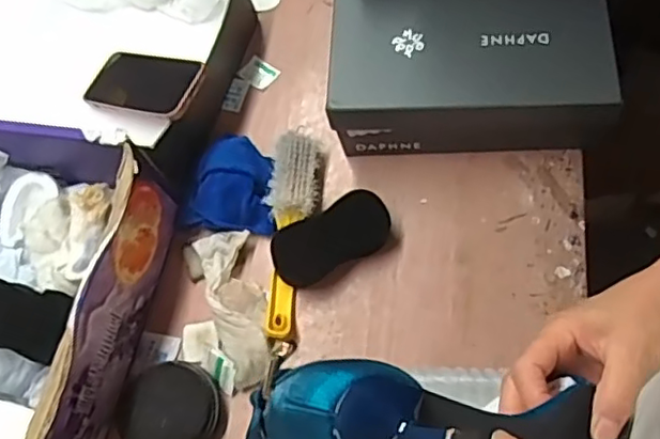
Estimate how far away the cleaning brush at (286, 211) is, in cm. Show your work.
Edges: (304, 132), (280, 356)
True size across the view: about 24.3 cm
Size in the image = sqrt((304 - 280)^2 + (356 - 132)^2) = 225 px
Focal length: about 660 px
Distance = focal length * true size / size in the image = 660 * 24.3 / 225 = 71.3 cm
